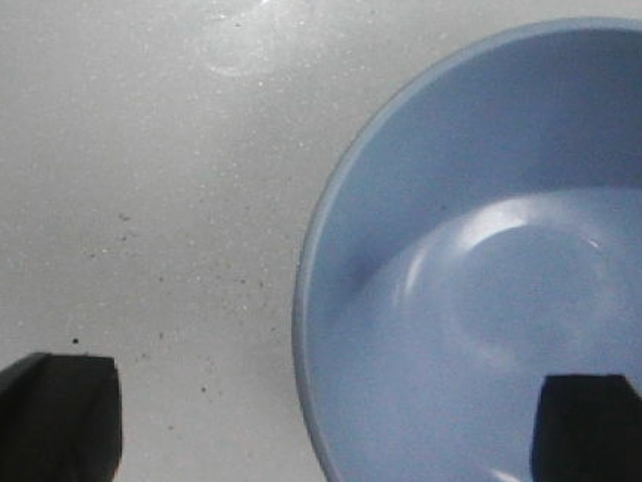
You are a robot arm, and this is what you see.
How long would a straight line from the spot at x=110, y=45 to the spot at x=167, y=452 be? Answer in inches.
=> 4.8 inches
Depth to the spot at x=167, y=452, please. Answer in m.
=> 0.210 metres
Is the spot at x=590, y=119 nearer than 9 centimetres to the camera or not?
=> no
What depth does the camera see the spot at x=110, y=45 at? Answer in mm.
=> 225 millimetres
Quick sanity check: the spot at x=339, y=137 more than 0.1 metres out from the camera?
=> yes
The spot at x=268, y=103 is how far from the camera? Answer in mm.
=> 222 millimetres
